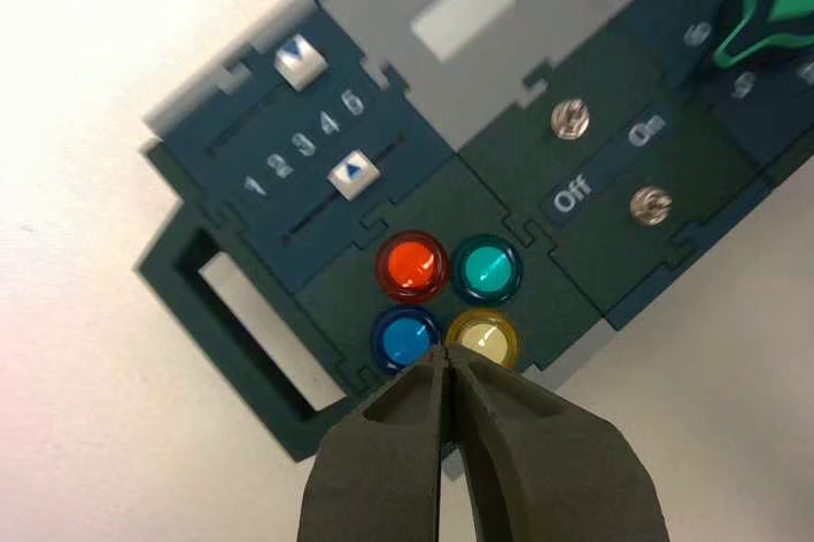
- Looking at the picture, what's the actual width of the green button near x=487, y=263, in m? Just the number.
= 0.021
- Looking at the picture, what's the actual width of the red button near x=412, y=258, in m? Just the number.
= 0.031
- what is distance of the red button near x=412, y=258 to the camera
(in m) Just the number.
= 0.217
